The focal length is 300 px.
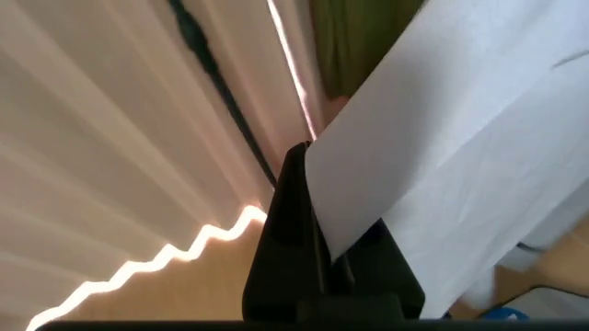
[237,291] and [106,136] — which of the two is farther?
[237,291]

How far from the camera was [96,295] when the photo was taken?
126.0cm

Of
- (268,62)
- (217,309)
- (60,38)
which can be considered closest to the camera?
(60,38)

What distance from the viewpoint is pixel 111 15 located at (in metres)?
0.574

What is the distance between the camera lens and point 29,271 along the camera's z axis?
3.287 feet

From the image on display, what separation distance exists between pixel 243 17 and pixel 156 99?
284mm

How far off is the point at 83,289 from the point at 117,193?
0.589m

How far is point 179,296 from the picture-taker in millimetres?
1168

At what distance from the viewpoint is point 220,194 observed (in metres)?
1.063

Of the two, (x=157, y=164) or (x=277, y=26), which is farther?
(x=157, y=164)

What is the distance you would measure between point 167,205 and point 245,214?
1.027 feet

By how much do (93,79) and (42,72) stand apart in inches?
4.20

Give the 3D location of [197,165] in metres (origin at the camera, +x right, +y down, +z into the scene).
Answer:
(-0.278, -0.010, 0.917)

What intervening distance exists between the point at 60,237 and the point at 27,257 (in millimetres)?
127

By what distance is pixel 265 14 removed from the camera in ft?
2.066

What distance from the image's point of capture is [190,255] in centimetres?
125.3

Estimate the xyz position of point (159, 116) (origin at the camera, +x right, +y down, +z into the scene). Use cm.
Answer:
(-32.2, -13.3, 74.9)

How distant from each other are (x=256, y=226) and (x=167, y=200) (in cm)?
38.1

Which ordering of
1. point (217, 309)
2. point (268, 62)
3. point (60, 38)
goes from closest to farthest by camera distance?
point (60, 38) → point (268, 62) → point (217, 309)

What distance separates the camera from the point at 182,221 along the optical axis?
3.681ft

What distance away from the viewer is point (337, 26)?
0.663m

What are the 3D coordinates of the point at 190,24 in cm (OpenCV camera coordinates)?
(-14.4, -21.5, 44.1)
